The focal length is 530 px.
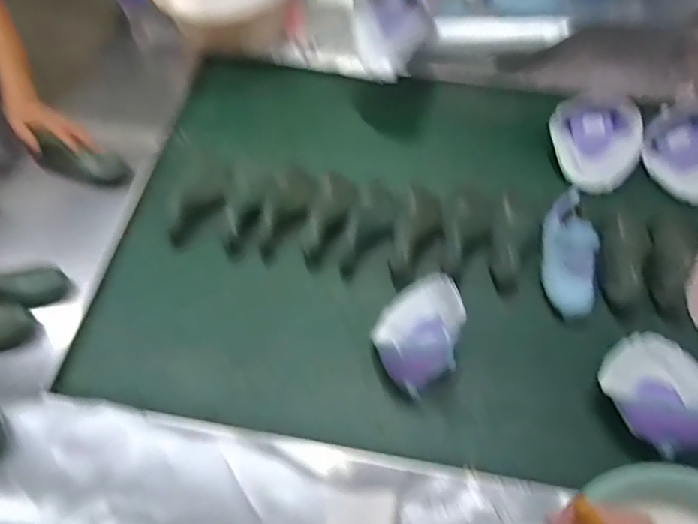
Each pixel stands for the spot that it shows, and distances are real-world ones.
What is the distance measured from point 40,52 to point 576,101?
1487 mm

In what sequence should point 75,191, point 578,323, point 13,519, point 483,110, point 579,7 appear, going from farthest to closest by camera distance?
1. point 579,7
2. point 483,110
3. point 75,191
4. point 578,323
5. point 13,519

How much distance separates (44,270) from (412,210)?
61.1 centimetres

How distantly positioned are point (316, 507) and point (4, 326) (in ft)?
1.800

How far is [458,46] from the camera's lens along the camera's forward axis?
103.5 cm

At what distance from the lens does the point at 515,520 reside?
71.3 centimetres

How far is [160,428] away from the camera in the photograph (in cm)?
76.2

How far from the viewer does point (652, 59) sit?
43.43 inches

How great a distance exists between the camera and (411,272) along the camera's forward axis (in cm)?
90.6

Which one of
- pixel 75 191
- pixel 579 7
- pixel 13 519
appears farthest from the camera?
pixel 579 7

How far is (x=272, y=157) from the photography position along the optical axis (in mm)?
1037

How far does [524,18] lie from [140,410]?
1096 millimetres

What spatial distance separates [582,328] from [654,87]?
0.570m

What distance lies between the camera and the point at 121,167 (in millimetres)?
990

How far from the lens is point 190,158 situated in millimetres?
1014

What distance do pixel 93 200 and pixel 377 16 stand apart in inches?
25.19

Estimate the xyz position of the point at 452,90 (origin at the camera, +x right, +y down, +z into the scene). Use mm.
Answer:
(217, -359, 1104)

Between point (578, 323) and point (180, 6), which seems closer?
point (578, 323)

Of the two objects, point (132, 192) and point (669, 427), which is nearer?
point (669, 427)

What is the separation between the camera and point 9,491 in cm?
71.5

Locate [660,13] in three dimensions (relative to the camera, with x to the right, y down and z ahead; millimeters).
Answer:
(669, -535, 1135)

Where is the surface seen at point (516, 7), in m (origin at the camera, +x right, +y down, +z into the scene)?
(0.372, -0.565, 1.171)
